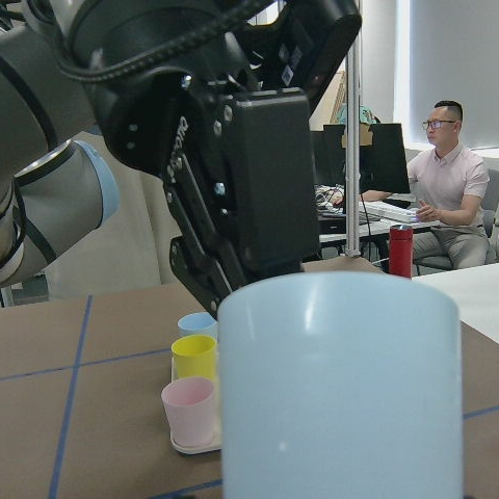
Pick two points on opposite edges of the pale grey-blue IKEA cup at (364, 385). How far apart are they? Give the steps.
Physical size ≈ 7.9 cm
Opposite edges: (221, 385), (461, 385)
Size in pixels = 461 - 221 = 240 px
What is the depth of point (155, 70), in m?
0.21
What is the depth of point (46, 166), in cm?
43.1
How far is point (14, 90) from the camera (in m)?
0.30
